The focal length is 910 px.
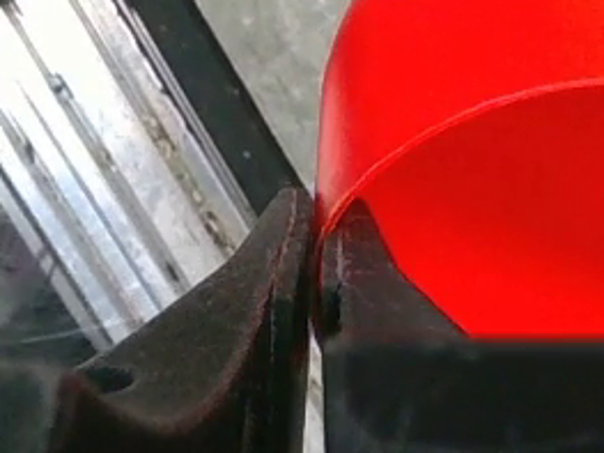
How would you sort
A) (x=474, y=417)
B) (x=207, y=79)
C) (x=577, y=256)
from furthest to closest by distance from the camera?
(x=207, y=79) → (x=577, y=256) → (x=474, y=417)

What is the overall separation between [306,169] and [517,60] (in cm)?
33.6

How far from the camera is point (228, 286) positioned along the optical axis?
0.105m

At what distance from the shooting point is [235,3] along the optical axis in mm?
429

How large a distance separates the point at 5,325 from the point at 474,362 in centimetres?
46.9

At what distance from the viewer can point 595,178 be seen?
0.180m

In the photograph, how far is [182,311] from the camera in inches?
3.85

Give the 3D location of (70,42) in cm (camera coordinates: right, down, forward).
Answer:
(-11.2, -8.9, 43.5)

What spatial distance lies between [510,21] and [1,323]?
402mm

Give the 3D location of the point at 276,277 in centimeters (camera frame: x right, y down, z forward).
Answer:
(-0.3, 0.6, 10.7)

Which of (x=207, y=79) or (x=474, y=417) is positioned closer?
(x=474, y=417)

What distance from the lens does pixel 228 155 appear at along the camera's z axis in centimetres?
46.1

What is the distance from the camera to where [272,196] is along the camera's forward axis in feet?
1.532

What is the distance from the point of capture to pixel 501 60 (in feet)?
0.385

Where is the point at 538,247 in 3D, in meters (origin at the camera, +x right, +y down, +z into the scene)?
(0.048, 0.004, 0.184)

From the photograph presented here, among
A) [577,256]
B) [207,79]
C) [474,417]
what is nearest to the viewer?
[474,417]

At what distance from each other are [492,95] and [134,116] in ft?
1.151

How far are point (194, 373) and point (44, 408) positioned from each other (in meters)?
0.046

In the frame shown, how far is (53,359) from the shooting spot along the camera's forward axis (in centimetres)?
48.2

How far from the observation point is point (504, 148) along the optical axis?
0.188 m

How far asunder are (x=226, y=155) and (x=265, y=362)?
0.383 m
